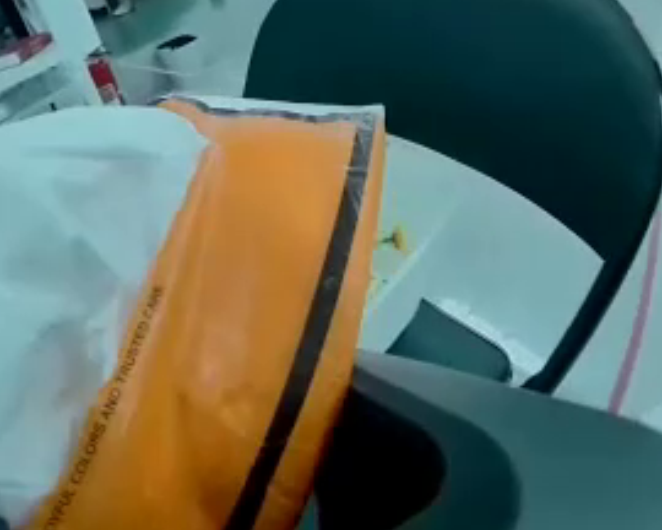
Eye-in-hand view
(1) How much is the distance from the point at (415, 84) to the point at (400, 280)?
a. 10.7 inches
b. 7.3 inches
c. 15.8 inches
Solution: b.
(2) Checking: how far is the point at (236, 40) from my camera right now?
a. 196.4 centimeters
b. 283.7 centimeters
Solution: a.
